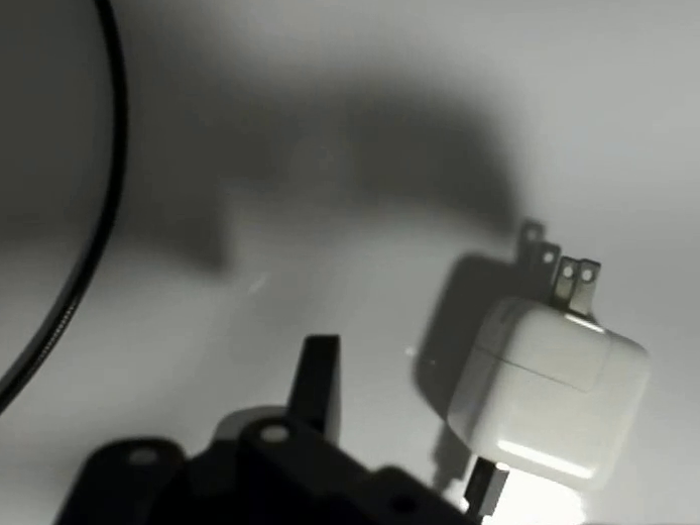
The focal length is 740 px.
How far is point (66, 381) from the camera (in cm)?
20.0
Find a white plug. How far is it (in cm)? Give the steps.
Position in the image: (547, 397)
Opposite edges: (519, 469), (587, 290)
Apparent size = √((587 − 519)² + (469 − 290)²) = 191 px
Physical size ≈ 5.6 cm
Distance from the camera = focal length × physical size ÷ apparent size = 740 × 5.6 ÷ 191 = 21.7 cm
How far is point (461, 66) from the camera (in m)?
0.214
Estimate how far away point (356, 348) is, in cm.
21.6
